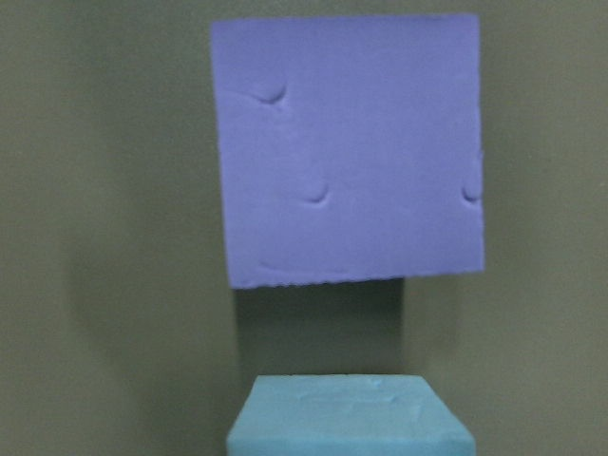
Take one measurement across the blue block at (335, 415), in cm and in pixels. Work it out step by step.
Actual span ≈ 5.8 cm
Endpoints: (239, 415), (453, 415)
Span in pixels = 453 - 239 = 214 px
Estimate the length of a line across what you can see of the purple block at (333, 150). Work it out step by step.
Actual span ≈ 6.0 cm
Endpoints: (220, 154), (480, 146)
Span in pixels = √((480 - 220)² + (154 - 146)²) = 260 px
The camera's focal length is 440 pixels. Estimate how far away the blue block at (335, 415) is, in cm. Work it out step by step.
Depth = focal length · actual span / span in pixels = 440 · 5.8 / 214 = 11.9 cm
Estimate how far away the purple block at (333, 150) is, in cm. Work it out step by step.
Depth = focal length · actual span / span in pixels = 440 · 6.0 / 260 = 10.2 cm
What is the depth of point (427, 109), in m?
0.101
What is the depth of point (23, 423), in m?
0.163
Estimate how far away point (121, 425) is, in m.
0.165
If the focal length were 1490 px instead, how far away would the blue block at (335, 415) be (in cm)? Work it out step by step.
Depth = focal length · actual span / span in pixels = 1490 · 5.8 / 214 = 40.4 cm
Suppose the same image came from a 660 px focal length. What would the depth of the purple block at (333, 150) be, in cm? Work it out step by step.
Depth = focal length · actual span / span in pixels = 660 · 6.0 / 260 = 15.2 cm
